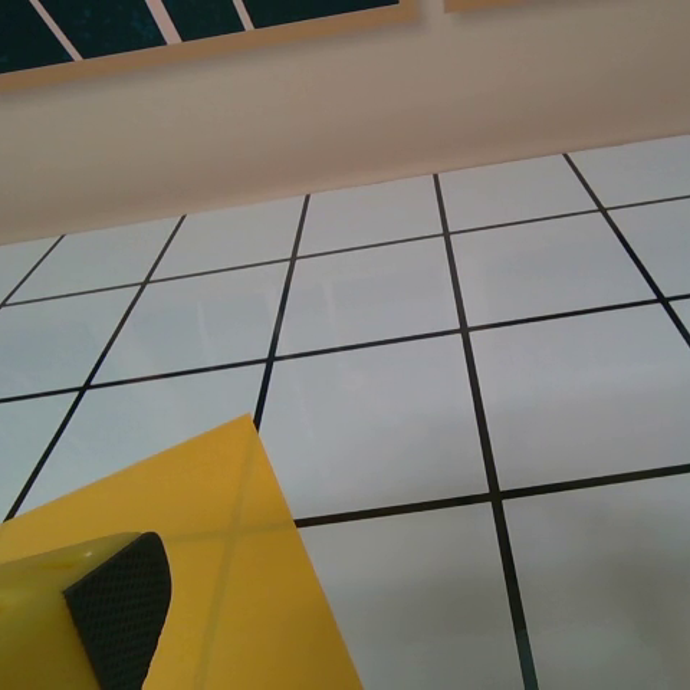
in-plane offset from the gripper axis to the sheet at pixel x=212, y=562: Left 8.1 centimeters, down 8.8 centimeters.
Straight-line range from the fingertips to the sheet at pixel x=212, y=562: 14.5 centimeters.
